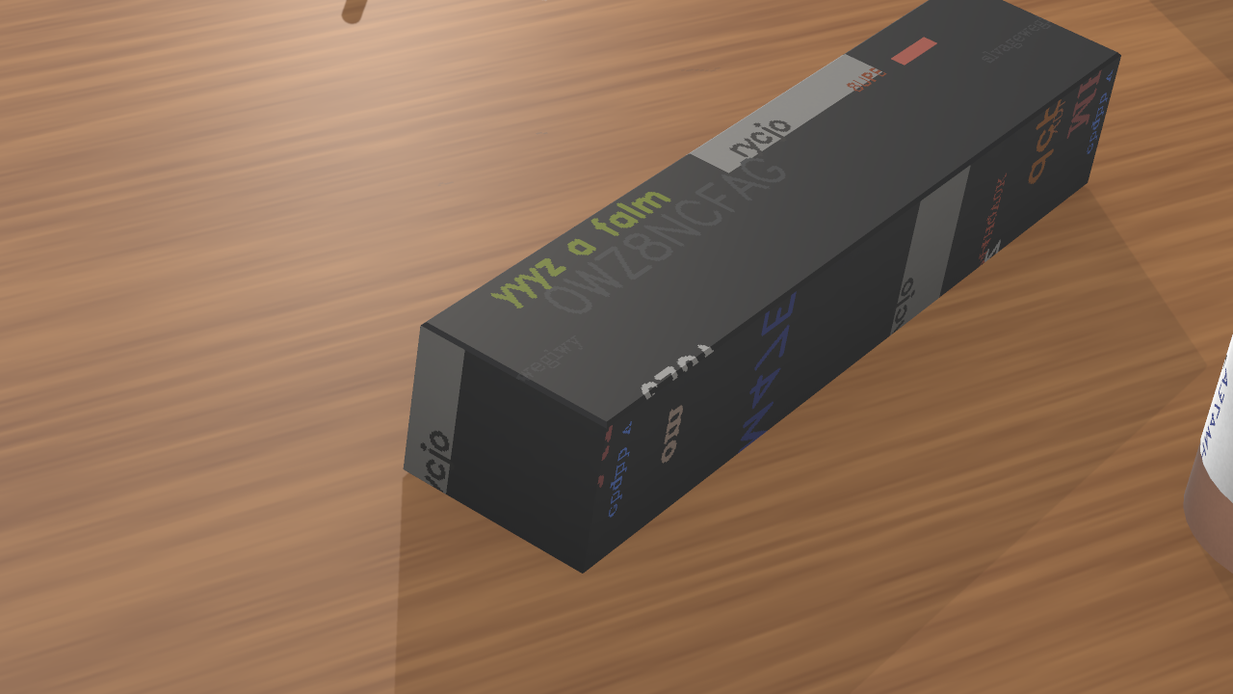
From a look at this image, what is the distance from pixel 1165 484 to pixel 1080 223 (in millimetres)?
99

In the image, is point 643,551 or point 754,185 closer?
point 643,551

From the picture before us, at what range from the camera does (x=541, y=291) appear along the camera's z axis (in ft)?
2.025

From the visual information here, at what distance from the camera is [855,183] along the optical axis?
2.184 feet

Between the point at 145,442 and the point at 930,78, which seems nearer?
the point at 145,442

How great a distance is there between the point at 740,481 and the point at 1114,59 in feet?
0.520

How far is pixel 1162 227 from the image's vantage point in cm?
73.9

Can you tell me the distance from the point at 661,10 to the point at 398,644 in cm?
25.7

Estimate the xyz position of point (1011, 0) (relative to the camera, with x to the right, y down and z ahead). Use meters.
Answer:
(0.104, -0.091, 0.821)

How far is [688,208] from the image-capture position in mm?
649

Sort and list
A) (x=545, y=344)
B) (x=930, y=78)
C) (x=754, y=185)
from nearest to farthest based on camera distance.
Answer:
(x=545, y=344), (x=754, y=185), (x=930, y=78)

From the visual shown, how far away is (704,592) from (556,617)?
0.031 m

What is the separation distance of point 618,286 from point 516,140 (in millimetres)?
118

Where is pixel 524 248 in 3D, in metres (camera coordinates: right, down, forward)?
(-0.021, -0.022, 0.696)

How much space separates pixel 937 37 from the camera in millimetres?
723

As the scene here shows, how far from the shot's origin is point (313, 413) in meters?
0.637

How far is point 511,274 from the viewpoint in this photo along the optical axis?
0.621 metres

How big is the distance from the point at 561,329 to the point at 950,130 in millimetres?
125

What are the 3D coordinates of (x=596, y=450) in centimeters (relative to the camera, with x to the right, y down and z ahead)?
(-0.4, 2.0, 58.9)

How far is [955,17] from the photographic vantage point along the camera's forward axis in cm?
73.1

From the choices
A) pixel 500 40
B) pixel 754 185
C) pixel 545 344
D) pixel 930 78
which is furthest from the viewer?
pixel 500 40

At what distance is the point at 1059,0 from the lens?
2.705 feet

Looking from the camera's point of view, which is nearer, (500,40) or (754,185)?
(754,185)
